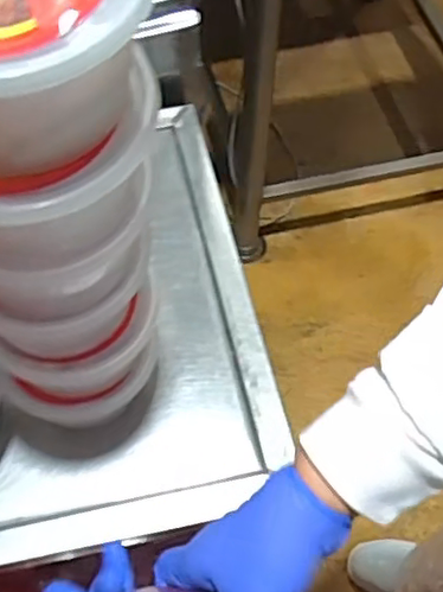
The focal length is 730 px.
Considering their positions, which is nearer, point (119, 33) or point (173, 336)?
point (119, 33)

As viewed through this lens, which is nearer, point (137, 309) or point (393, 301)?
point (137, 309)

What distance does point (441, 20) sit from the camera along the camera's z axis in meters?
1.95

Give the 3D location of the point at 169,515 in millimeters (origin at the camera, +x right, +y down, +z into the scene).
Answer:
(-38, 161, 531)

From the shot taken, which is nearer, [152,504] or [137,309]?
[137,309]

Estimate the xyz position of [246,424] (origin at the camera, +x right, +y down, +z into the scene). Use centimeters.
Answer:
(1.9, 9.9, 56.6)

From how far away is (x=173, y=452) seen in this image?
553mm

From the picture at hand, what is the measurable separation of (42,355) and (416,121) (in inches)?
65.20

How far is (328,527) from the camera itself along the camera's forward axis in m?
0.39

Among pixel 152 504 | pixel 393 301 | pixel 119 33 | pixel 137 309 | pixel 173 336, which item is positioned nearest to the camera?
pixel 119 33

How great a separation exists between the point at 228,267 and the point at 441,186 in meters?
1.18

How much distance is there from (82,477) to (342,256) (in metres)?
1.17

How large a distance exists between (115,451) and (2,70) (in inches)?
14.86

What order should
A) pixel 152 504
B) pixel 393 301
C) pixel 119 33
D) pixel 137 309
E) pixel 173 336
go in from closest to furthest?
pixel 119 33 → pixel 137 309 → pixel 152 504 → pixel 173 336 → pixel 393 301

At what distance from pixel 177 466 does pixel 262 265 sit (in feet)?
3.54

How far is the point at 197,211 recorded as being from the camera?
0.68 metres

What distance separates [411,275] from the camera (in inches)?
63.13

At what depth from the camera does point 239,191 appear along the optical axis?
1580 mm

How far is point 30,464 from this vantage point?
1.787ft

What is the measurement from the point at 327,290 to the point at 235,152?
352mm

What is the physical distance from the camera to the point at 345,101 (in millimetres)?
1879

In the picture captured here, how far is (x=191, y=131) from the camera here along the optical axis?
726 mm

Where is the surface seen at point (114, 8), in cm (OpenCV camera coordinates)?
(-3.6, -9.5, 24.3)
